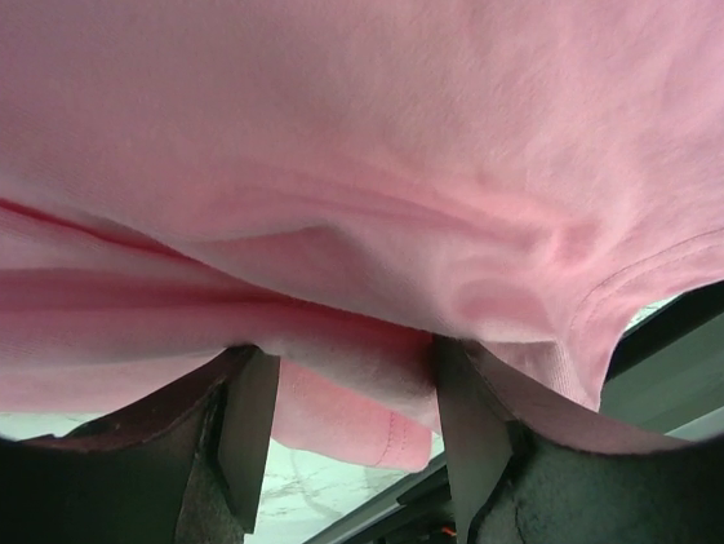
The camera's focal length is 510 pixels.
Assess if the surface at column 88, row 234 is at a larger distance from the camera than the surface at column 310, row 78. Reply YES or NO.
YES

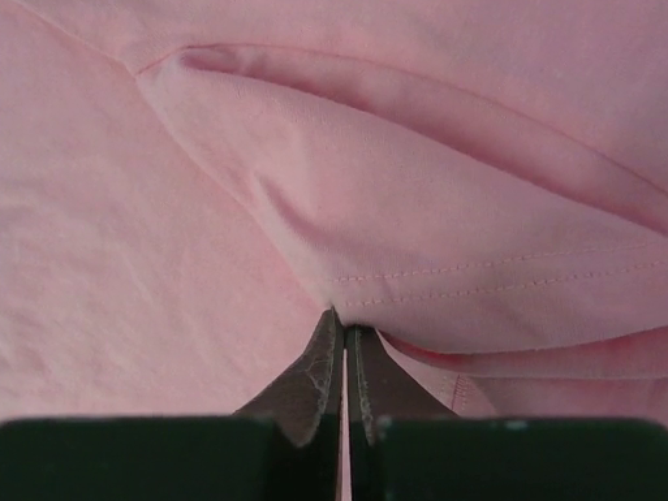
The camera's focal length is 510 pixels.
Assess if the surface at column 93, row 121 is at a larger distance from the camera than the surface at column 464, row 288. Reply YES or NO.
YES

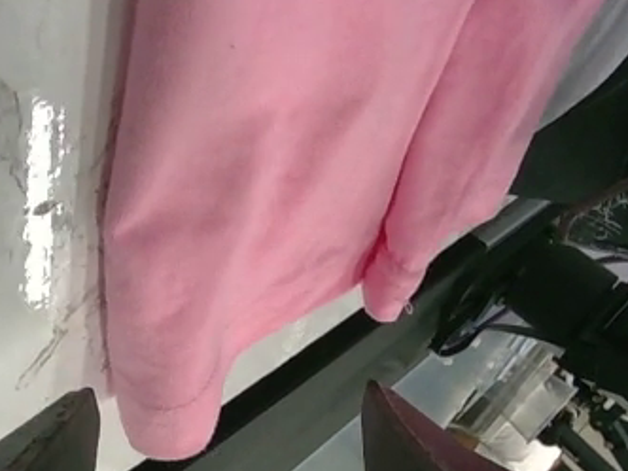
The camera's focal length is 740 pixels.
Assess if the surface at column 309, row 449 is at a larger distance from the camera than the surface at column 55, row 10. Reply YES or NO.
YES

